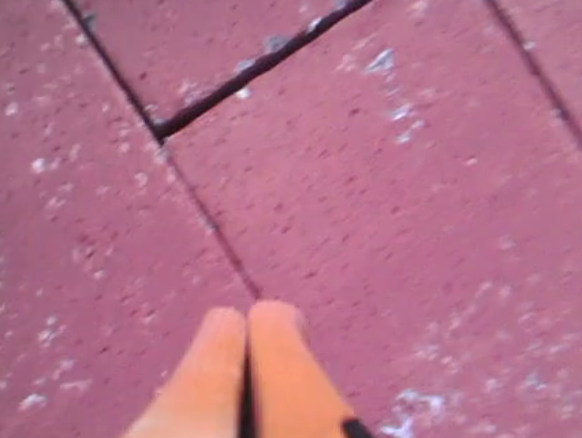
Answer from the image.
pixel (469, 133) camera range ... 0.23m
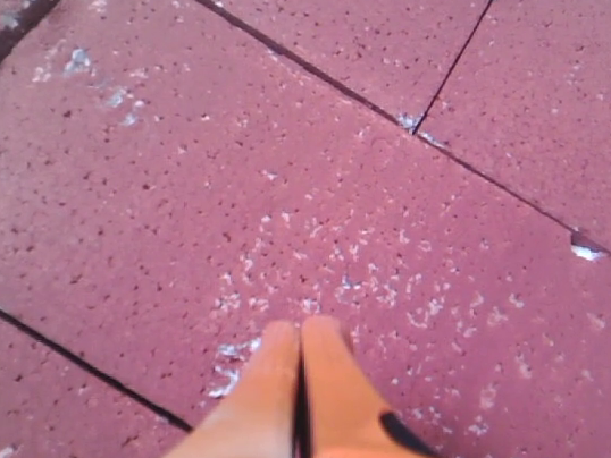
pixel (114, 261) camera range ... 0.17m
